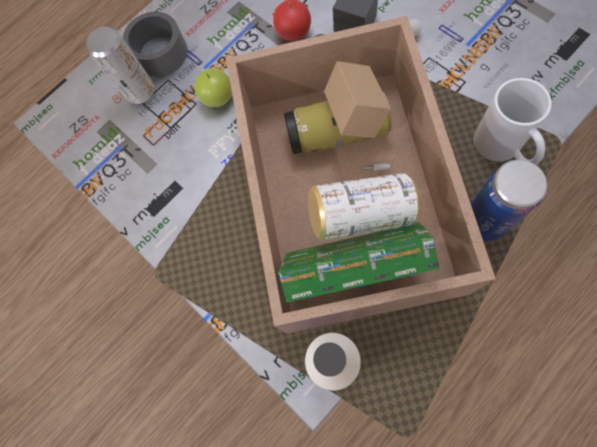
So is the box seen at (356, 100) further from the camera than 31 centimetres, would you say?
Options: No | Yes
Yes
Determine whether the bottle seen at (333, 361) is positioned farther from the camera than the spot at (40, 389).
Options: Yes | No
No
Please report the distance between the lens and the can seen at (363, 205).
Options: 77 centimetres | 110 centimetres | 38 centimetres | 54 centimetres
54 centimetres
What distance separates the spot at (433, 243) from the camera?
Options: 32 centimetres | 83 centimetres | 51 centimetres
51 centimetres
Could you estimate how far the spot at (133, 97) is from the camera?
Options: 44 centimetres | 78 centimetres | 24 centimetres | 14 centimetres
78 centimetres
